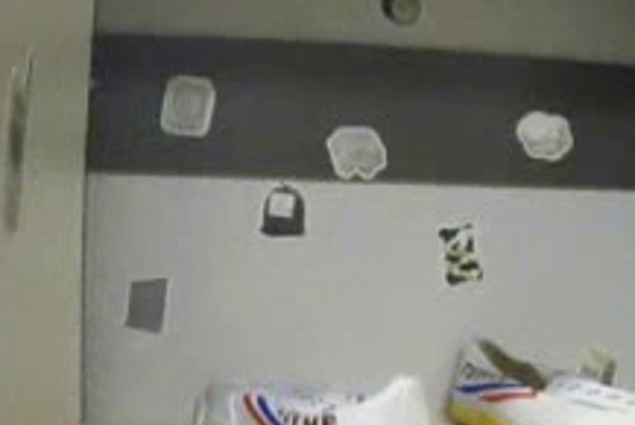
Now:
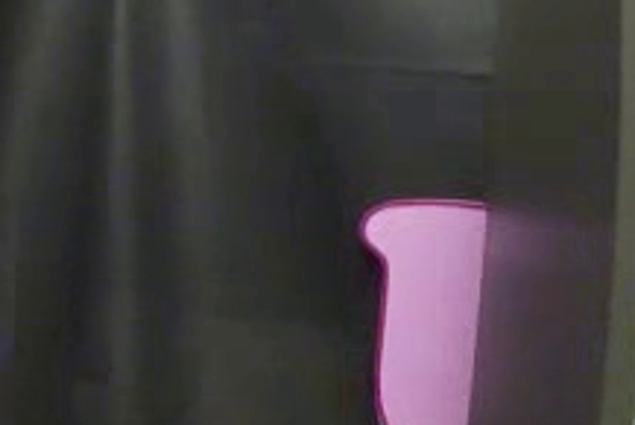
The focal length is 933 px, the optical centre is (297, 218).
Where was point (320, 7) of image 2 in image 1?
out of view
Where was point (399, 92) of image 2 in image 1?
hidden
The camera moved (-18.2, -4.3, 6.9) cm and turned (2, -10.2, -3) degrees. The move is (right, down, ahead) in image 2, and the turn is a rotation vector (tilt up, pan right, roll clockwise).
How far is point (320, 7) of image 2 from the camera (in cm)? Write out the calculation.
Match in image 1: out of view, so can't triangulate
Depth ≈ 95.9 cm
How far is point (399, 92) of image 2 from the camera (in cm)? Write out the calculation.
Match in image 1: hidden, so can't triangulate
Depth ≈ 94.2 cm
